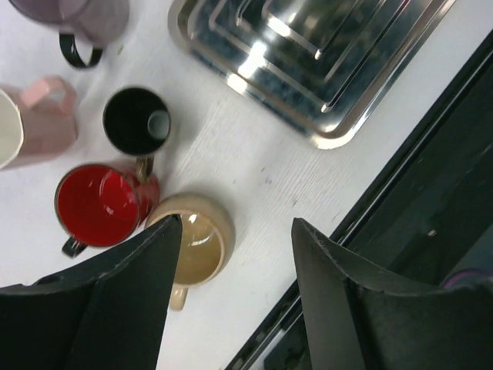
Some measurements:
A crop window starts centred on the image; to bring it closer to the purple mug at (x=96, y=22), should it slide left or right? left
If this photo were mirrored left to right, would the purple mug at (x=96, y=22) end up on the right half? yes
